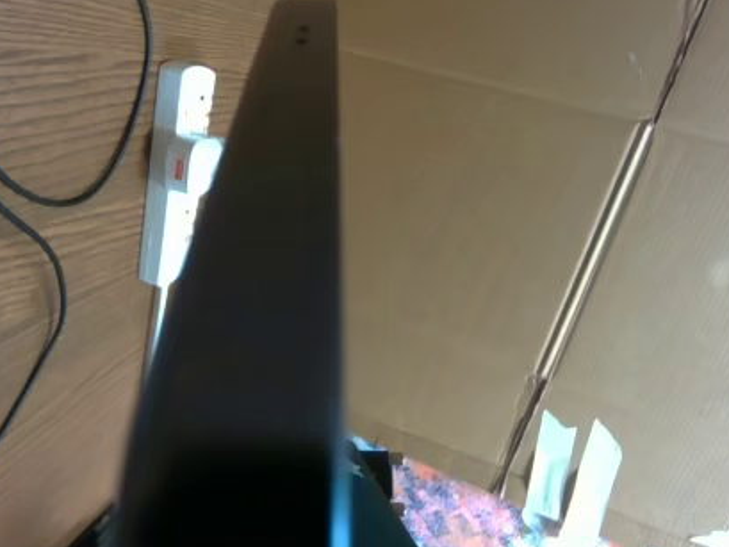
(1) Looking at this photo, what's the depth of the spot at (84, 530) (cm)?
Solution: 59.6 cm.
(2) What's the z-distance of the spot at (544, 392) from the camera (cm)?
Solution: 89.4 cm.
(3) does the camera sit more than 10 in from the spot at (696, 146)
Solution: Yes.
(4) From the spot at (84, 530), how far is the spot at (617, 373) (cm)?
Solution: 71.7 cm.
